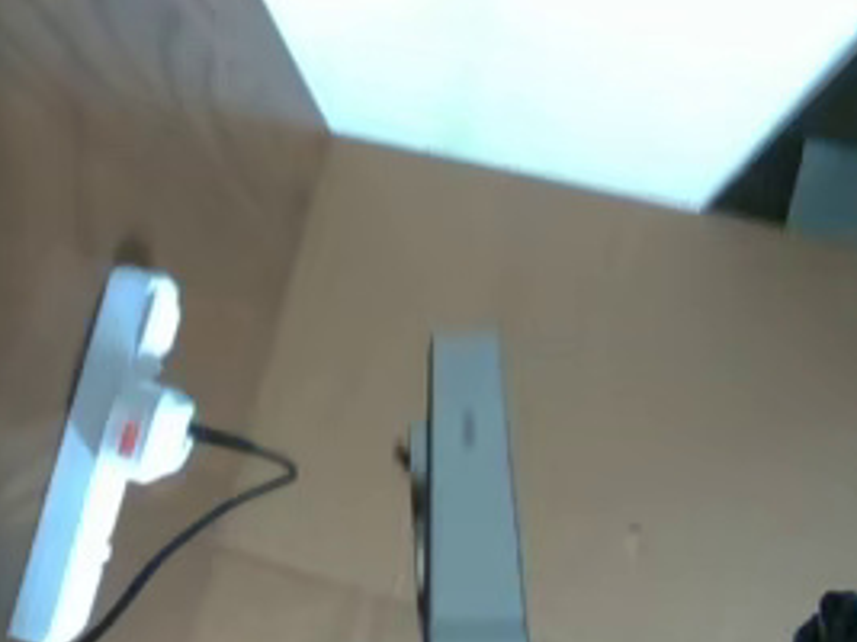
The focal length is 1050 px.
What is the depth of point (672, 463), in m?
0.930
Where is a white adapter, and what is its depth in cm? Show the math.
Location: (129, 412)
Endpoints: (72, 640), (170, 281)
Span in the image = √((170 − 72)² + (640 − 281)²) = 372 px
Actual span ≈ 21.1 cm
Distance = focal length × actual span / span in the image = 1050 × 21.1 / 372 = 59.6 cm
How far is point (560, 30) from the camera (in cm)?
65.2
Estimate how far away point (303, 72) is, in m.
0.887
